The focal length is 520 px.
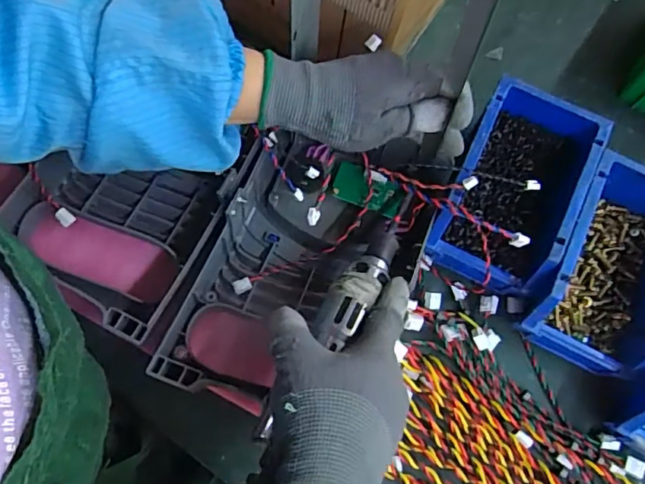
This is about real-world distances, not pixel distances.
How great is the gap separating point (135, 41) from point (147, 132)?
5.3 cm

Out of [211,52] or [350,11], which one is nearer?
[211,52]

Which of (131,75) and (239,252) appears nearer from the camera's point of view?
(131,75)

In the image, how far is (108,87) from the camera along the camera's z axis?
0.30 m

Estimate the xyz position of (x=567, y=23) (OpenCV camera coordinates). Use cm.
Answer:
(25.9, -23.2, 55.5)

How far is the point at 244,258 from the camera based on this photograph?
44.9 cm

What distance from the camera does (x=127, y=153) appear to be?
1.115ft

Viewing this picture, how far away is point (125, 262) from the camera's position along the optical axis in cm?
45.7

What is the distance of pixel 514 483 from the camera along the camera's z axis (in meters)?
0.42

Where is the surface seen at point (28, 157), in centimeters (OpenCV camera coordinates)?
(-18.3, -5.3, 32.7)

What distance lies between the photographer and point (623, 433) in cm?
40.3

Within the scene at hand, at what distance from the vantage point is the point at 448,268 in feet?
1.52

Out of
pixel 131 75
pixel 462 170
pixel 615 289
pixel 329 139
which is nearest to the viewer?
pixel 131 75

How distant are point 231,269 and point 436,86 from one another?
8.56 inches

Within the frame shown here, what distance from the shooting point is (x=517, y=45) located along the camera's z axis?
0.55m

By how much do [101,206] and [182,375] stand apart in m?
0.19

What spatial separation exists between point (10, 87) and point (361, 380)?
0.25m

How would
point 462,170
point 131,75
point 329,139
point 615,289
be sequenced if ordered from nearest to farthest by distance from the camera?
point 131,75 → point 329,139 → point 462,170 → point 615,289

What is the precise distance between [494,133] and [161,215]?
308mm

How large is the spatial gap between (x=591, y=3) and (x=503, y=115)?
205 mm

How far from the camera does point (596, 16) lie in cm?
55.1

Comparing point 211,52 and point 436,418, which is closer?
point 211,52

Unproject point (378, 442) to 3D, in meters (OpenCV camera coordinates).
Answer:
(0.030, 0.107, 0.281)
